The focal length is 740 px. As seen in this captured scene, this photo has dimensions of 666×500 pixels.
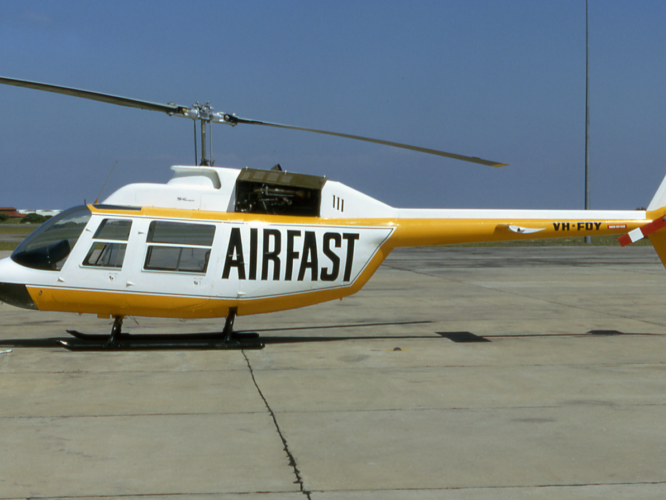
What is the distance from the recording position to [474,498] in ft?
16.6

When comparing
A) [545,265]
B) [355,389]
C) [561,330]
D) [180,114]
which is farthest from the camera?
[545,265]

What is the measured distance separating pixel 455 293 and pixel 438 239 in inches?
296

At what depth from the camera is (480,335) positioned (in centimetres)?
1253

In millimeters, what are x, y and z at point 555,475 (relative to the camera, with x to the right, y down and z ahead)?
(1657, 1682, 5486)

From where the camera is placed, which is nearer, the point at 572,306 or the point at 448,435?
the point at 448,435

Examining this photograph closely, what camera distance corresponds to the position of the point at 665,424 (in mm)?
6896

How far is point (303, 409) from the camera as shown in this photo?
7521 millimetres

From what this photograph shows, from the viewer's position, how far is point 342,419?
23.4 ft

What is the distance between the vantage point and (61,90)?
9604mm

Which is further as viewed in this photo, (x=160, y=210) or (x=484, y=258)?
(x=484, y=258)

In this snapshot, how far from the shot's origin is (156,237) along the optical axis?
1071 cm

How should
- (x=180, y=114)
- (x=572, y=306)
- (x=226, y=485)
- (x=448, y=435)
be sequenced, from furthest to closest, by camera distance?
(x=572, y=306) > (x=180, y=114) > (x=448, y=435) > (x=226, y=485)

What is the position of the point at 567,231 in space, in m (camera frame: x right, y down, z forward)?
(3.95, -0.31, 12.35)

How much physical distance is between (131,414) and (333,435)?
2.13 m

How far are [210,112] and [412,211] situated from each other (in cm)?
364

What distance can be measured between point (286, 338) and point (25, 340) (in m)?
4.18

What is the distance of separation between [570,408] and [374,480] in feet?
9.80

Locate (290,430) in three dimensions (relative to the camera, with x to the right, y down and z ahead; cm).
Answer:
(-38, 164, 675)

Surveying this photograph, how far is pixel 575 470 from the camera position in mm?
5592

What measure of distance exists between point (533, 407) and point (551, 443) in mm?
1246

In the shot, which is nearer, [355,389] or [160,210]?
[355,389]

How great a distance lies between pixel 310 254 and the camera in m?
11.3
